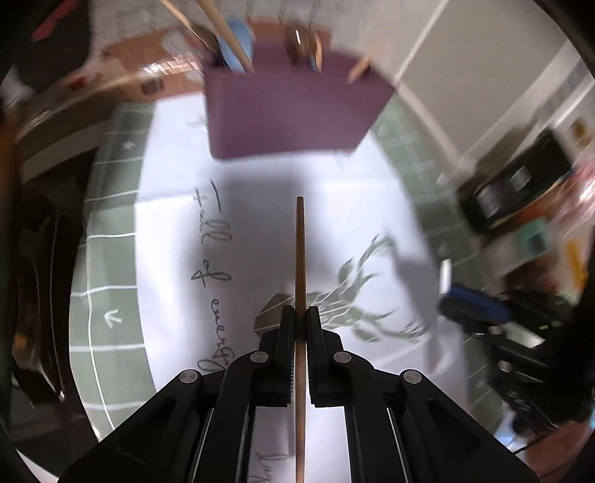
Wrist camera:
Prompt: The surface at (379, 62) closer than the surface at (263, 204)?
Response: no

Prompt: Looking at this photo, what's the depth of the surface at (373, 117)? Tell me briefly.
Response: 20 centimeters or so.

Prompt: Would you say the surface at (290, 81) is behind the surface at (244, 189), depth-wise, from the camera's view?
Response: no

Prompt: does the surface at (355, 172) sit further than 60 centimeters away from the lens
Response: no

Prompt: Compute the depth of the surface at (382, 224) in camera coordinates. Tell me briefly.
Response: I'd say 23 centimeters.

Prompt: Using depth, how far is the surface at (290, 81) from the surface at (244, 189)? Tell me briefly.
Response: 11 centimeters or so.

